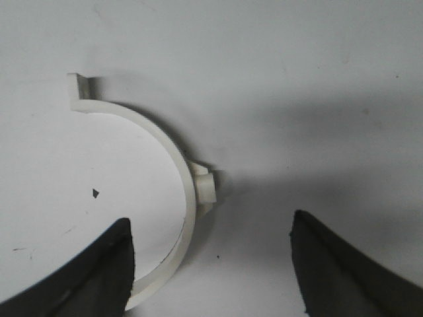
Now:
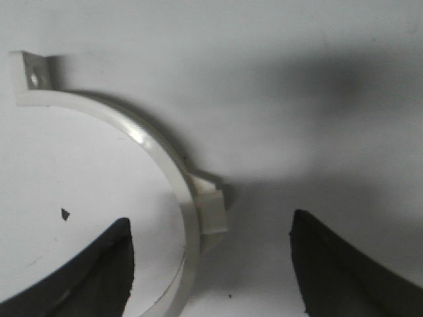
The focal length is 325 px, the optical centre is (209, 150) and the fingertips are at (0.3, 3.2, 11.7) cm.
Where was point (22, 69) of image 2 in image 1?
[75, 85]
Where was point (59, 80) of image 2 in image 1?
[96, 94]
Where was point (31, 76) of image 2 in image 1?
[80, 90]
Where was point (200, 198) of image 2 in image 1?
[197, 178]
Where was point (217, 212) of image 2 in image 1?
[209, 189]
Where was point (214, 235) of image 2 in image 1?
[206, 205]
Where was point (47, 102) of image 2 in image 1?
[93, 108]
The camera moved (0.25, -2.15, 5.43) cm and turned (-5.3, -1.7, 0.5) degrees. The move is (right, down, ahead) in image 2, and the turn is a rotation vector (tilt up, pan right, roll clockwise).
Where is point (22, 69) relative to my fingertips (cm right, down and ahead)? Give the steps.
Match in image 1: (75, 85)
Lens distortion: small
Without the rotation = (75, 85) rotated by (5.3, 1.7, -0.5) degrees = (83, 55)
Shift in x = 83 - 22 = 61 px
Pixels from centre = 83 - 209 = -126 px
Depth = (focal length * move right - pixels from centre * move ahead) / shift = (325 * 0.25 - (-126) * 5.43) / 61 = (81.25 - (-684.18)) / 61 = 765.43 / 61 = 12.5 cm
Right of the camera = (x - centre x) * depth / focal length = (22 - 209) * 12.5 / 325 = -7.2 cm
Down from the camera = (y - centre y) * depth / focal length = (69 - 150) * 12.5 / 325 = -3.1 cm
From the fingertips = (right, down, depth) - fingertips = (-7.2, -3.1, 12.5) - (0.3, 3.2, 11.7) = (-7.5, -6.3, 0.8) cm
Between the fingers? no
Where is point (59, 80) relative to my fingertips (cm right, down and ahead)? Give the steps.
Match in image 1: (96, 94)
Lens distortion: small
Without the rotation = (96, 94) rotated by (5.3, 1.7, -0.5) degrees = (104, 64)
Shift in x = 104 - 59 = 45 px
Pixels from centre = 104 - 209 = -105 px
Depth = (focal length * move right - pixels from centre * move ahead) / shift = (325 * 0.25 - (-105) * 5.43) / 45 = (81.25 - (-570.15)) / 45 = 651.4 / 45 = 14.5 cm
Right of the camera = (x - centre x) * depth / focal length = (59 - 209) * 14.5 / 325 = -6.7 cm
Down from the camera = (y - centre y) * depth / focal length = (80 - 150) * 14.5 / 325 = -3.1 cm
From the fingertips = (right, down, depth) - fingertips = (-6.7, -3.1, 14.5) - (0.3, 3.2, 11.7) = (-7.0, -6.3, 2.8) cm
Between the fingers? no
